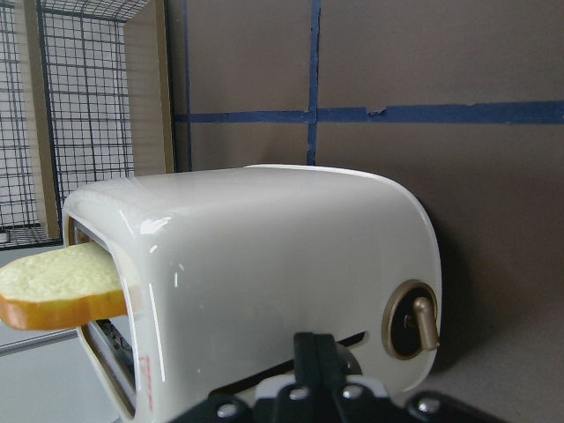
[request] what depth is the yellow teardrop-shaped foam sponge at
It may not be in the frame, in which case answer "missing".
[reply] missing
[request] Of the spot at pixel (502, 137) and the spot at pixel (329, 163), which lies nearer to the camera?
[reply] the spot at pixel (502, 137)
